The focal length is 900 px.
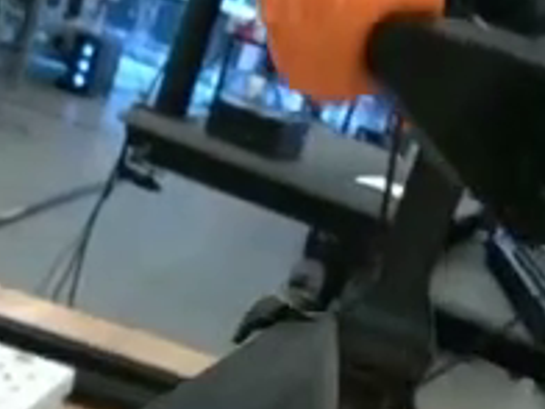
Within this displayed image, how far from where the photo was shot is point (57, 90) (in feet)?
19.50

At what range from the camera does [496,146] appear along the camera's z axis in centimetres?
20.3

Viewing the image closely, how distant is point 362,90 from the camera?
186 mm

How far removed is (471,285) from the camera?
3.941ft

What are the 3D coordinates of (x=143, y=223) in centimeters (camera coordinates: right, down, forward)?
(-58.4, 8.9, 448.0)

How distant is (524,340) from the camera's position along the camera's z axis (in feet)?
3.49

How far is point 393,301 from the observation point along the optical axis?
70.8 centimetres

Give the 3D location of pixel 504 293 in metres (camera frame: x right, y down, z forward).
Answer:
(0.315, 0.121, 1.191)

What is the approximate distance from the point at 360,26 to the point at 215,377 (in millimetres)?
103

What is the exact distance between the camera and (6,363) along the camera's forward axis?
1.549ft

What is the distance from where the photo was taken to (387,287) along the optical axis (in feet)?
2.32

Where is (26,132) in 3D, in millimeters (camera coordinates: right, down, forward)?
(-1367, -420, 5519)

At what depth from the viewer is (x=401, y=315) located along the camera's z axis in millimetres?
711
